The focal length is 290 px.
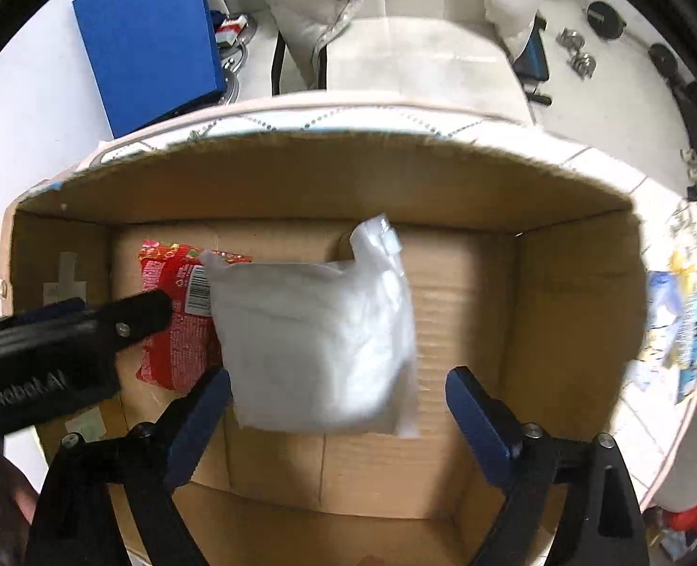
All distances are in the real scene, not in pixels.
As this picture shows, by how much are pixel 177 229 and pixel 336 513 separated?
26.4 cm

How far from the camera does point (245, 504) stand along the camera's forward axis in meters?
0.189

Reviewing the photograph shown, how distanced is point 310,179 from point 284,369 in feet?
0.270

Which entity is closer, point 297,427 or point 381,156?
point 381,156

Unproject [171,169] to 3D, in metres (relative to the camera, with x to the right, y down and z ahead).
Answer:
(-0.065, -0.043, 0.087)

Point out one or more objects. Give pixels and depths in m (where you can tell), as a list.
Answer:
- blue board [149, 43]
- white soft pouch [315, 340]: 0.125 m
- white jacket [313, 8]

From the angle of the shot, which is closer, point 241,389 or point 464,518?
point 241,389

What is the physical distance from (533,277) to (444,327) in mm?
65

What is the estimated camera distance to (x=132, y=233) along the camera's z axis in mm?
186

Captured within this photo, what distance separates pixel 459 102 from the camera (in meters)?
0.454

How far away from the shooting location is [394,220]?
0.165 metres

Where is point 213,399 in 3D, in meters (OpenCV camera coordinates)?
(-0.050, 0.043, 0.093)

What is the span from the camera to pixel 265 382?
12.7cm

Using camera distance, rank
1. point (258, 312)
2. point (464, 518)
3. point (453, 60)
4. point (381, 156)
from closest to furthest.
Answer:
point (381, 156) → point (258, 312) → point (464, 518) → point (453, 60)

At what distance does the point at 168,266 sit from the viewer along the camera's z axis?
0.157 meters

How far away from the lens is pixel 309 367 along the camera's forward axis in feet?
0.409

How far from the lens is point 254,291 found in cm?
12.8
